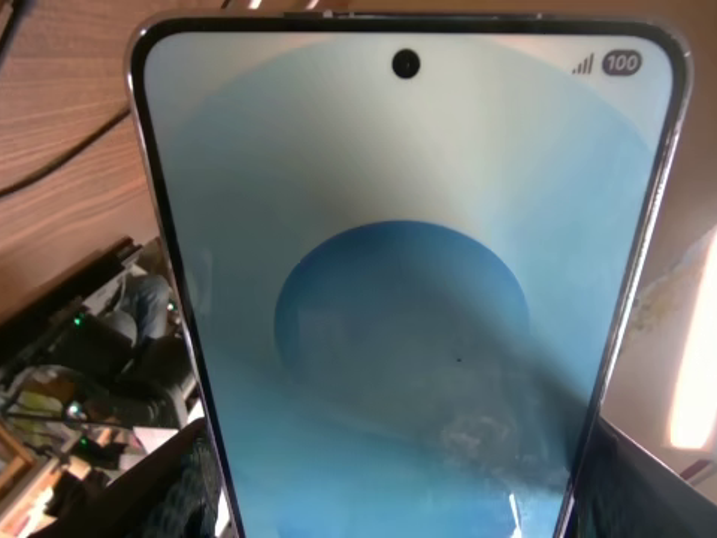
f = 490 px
Comparing point (233, 474) and point (657, 434), the more distant object is point (657, 434).
The camera is separated from point (420, 369) by 7.9 centimetres.
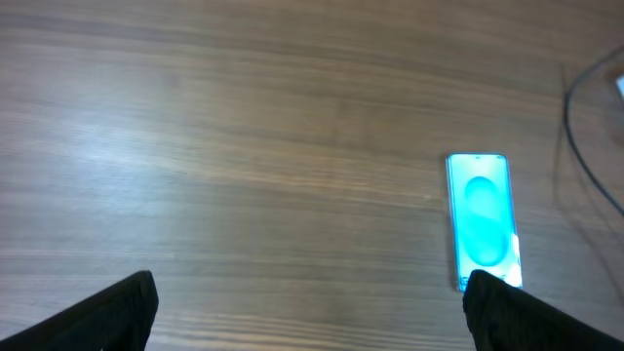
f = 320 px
Comparing point (51, 302) and point (487, 229), the more distant object is point (487, 229).
The camera is separated from point (354, 83) by 34.4 centimetres.
